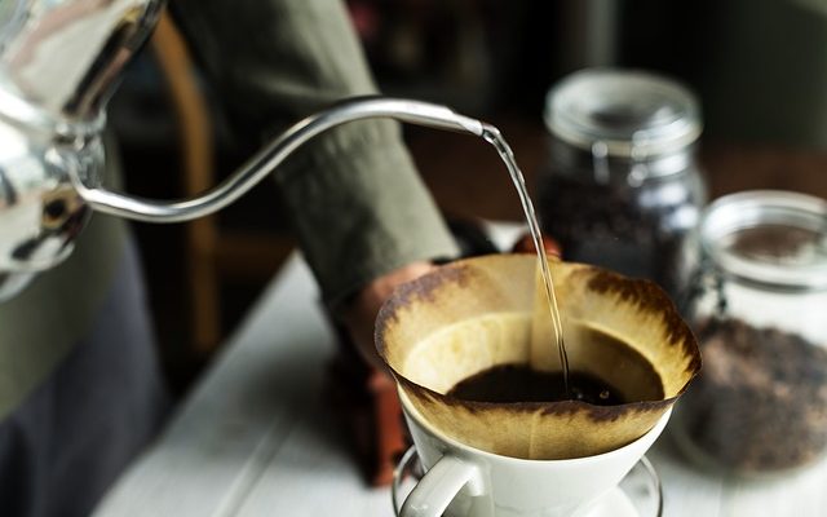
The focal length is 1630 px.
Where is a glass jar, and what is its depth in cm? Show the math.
Location: (620, 172)
Endpoints: (613, 69), (631, 275)
Size in pixels = sqrt((631 - 613)^2 + (275 - 69)^2) = 207 px
Actual size: about 12.2 cm
Depth = focal length * actual size / size in pixels = 1630 * 12.2 / 207 = 96.1 cm
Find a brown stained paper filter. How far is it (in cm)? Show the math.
Location: (500, 332)
Endpoints: (376, 337), (699, 366)
Size in pixels = sqrt((699 - 376)^2 + (366 - 337)^2) = 324 px
Actual size: about 13.4 cm
Depth = focal length * actual size / size in pixels = 1630 * 13.4 / 324 = 67.4 cm
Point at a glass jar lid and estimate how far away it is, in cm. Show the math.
Location: (623, 113)
Endpoints: (545, 105), (699, 119)
Size in pixels = sqrt((699 - 545)^2 + (119 - 105)^2) = 155 px
Actual size: about 9.4 cm
Depth = focal length * actual size / size in pixels = 1630 * 9.4 / 155 = 98.9 cm
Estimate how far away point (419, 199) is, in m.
0.843
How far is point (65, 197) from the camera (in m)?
0.711
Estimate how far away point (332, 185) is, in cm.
84.3
